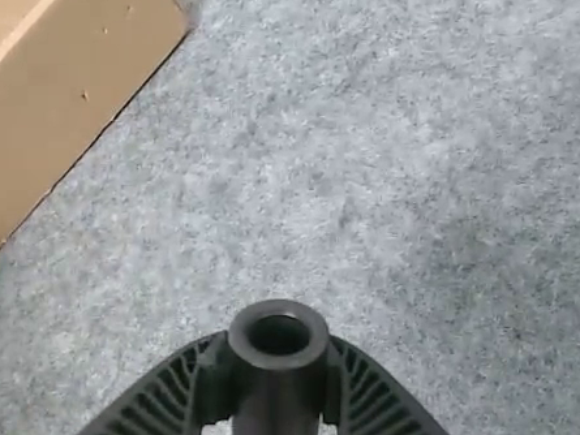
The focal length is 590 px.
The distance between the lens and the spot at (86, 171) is 31.6 cm.
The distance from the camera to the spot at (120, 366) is 25.9 cm.
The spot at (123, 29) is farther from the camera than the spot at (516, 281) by 8.6 cm.
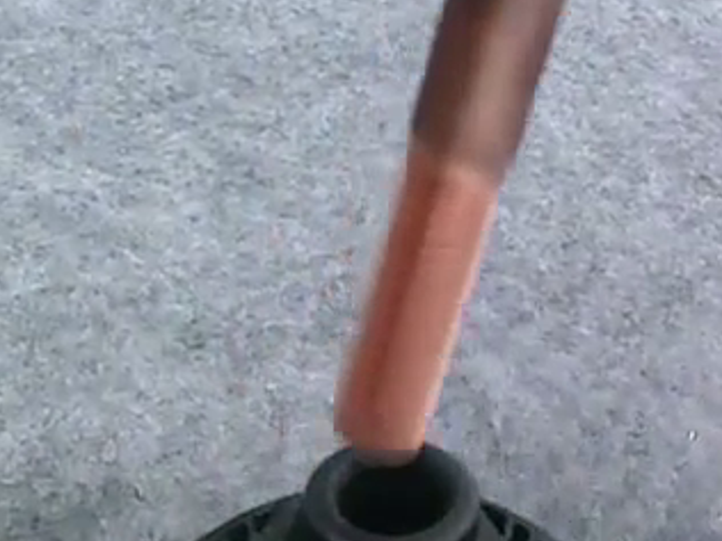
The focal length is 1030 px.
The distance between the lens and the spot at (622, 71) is 37.3 cm.
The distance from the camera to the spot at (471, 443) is 26.5 cm.
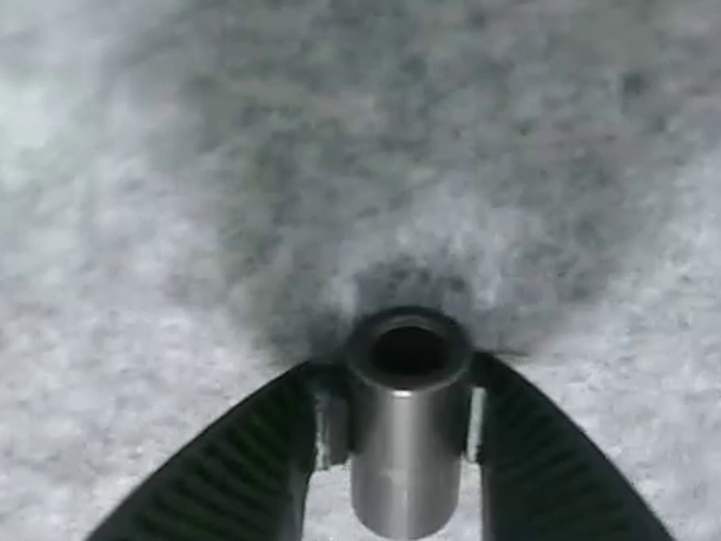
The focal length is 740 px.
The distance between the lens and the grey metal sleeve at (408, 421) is 10.2 cm.
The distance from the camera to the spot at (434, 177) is 10.0 cm.
